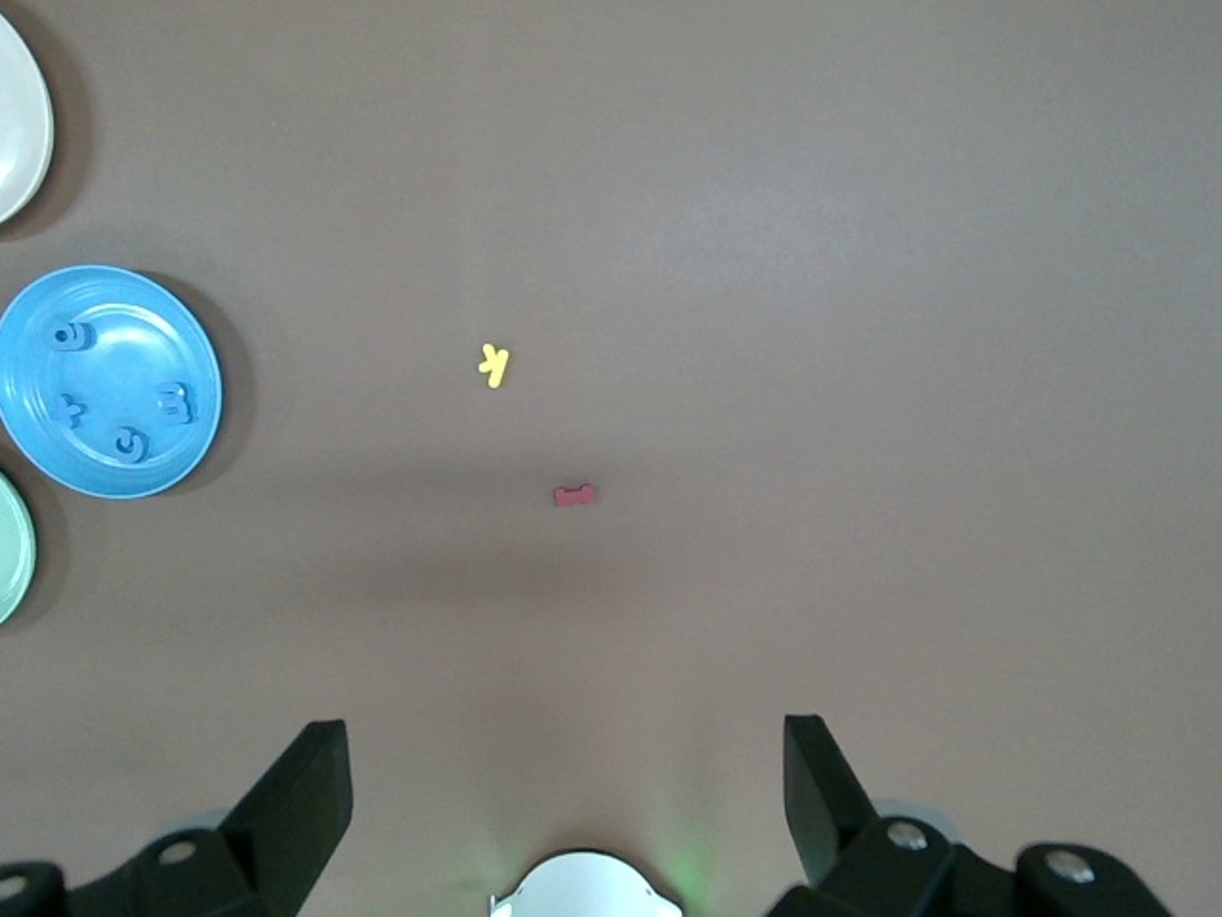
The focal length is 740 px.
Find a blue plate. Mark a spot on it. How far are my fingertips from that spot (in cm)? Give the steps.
Where the fingertips would meet: at (566, 730), depth ≈ 16.4 cm
Blue plate: at (107, 363), depth ≈ 63.9 cm
Ahead = object depth - fingertip depth = 63.9 - 16.4 = 47.5 cm
Right of the fingertips ≈ -43.2 cm
Down from the fingertips ≈ -14.5 cm
Distance = √(ahead² + right² + down²) = √(47.5² + (-43.2)² + (-14.5)²) = 65.8 cm
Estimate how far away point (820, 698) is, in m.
0.682
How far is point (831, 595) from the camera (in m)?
0.663
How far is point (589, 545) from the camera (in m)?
0.661
